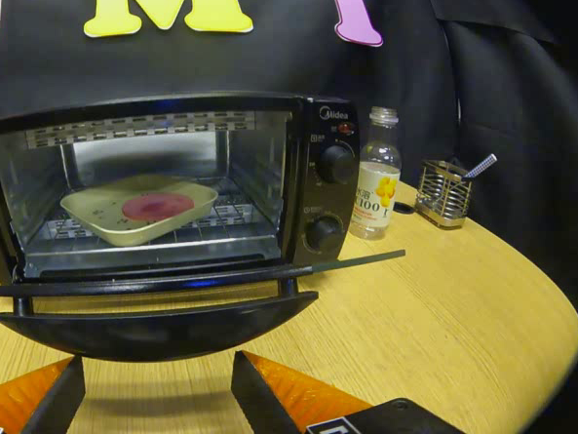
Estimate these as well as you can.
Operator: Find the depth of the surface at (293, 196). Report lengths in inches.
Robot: about 10.1 inches
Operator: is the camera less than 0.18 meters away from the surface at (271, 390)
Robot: yes
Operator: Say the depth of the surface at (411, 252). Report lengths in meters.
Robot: about 0.390 meters
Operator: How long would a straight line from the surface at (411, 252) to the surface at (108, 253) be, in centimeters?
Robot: about 35.7 centimeters
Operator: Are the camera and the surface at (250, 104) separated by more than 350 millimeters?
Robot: no
